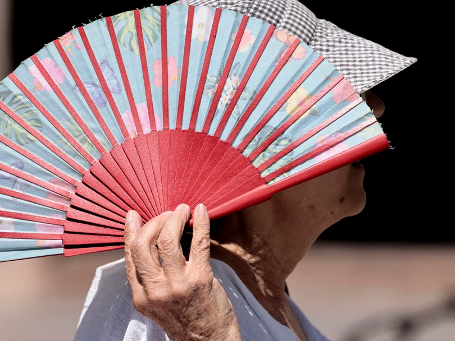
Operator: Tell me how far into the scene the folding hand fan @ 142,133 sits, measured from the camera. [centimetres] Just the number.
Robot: 92
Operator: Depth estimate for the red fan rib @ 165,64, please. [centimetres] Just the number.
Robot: 93
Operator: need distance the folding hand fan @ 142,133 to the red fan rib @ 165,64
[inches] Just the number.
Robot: 3
